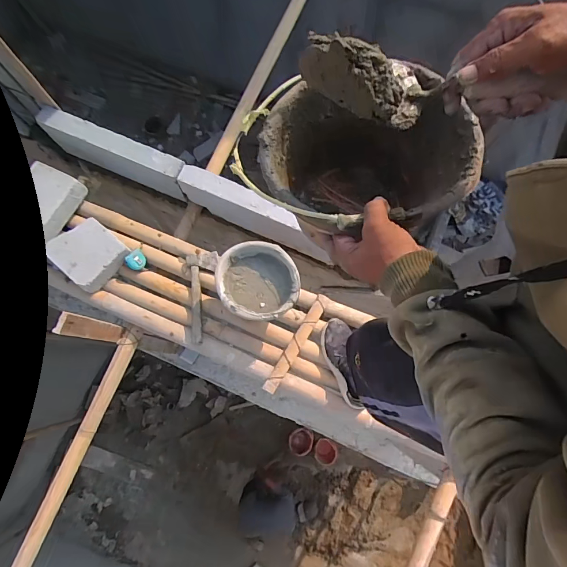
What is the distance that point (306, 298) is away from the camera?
51.60 inches

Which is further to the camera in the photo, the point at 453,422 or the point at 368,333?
the point at 368,333

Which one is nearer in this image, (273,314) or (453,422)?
(453,422)

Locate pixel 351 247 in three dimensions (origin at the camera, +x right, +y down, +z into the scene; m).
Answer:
(0.079, -0.042, 0.435)

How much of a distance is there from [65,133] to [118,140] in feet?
0.702

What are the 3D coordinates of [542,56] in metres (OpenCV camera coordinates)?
(0.233, -0.205, 0.335)

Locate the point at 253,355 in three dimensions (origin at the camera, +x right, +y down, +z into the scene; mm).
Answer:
(-101, 244, 1265)

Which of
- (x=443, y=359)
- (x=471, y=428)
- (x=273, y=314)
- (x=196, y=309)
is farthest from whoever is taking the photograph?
(x=196, y=309)

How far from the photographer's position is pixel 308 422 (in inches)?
74.17

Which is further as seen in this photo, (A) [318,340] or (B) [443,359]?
(A) [318,340]

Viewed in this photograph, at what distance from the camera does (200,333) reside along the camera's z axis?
4.119ft

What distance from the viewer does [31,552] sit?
3.907 feet

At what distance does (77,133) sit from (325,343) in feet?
3.729

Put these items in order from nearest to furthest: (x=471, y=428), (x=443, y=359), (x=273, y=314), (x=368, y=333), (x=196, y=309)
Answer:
1. (x=471, y=428)
2. (x=443, y=359)
3. (x=368, y=333)
4. (x=273, y=314)
5. (x=196, y=309)

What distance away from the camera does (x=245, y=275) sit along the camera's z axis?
122.2cm

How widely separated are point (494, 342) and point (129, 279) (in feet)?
4.089

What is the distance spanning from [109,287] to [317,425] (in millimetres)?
1201

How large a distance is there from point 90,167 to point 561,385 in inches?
68.08

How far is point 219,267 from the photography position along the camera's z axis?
117.3cm

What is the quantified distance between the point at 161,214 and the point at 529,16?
1549mm

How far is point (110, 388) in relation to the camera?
1307 millimetres

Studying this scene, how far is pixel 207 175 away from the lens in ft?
4.267

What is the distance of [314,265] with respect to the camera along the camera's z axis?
151.1cm
